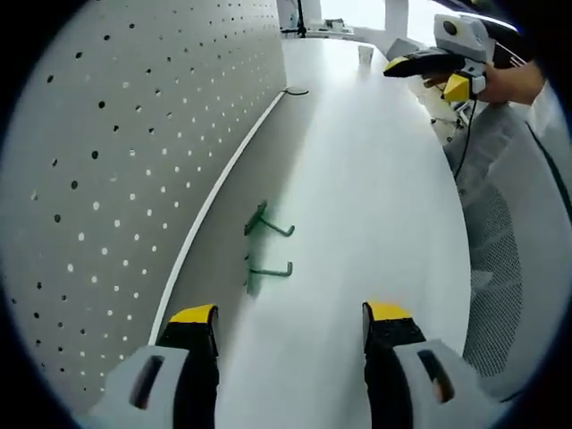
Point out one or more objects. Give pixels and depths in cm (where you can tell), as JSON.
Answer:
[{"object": "mesh chair", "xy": [496, 259]}, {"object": "small white cup", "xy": [365, 54]}, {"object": "white pegboard", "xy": [134, 152], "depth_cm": 10.7}]

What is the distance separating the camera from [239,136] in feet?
0.86

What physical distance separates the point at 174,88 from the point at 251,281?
205 mm

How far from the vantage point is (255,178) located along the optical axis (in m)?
0.25

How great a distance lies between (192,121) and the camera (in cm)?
16.3

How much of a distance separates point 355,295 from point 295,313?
0.194 ft

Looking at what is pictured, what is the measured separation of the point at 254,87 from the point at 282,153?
0.13m

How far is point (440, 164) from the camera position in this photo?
0.24 meters

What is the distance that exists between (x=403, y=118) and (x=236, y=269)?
418 millimetres

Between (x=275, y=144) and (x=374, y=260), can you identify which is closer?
(x=374, y=260)

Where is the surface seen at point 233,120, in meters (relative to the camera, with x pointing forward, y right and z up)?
(0.236, -0.078, 0.139)

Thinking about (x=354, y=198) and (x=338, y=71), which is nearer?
(x=354, y=198)

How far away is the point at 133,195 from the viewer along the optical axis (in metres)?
0.12

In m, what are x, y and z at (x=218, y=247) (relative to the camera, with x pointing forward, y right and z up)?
(0.199, -0.078, -0.032)

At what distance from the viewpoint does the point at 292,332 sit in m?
0.15

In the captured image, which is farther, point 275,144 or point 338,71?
point 338,71

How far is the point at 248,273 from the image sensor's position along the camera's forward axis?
16.8 cm

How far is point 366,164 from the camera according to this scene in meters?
0.24
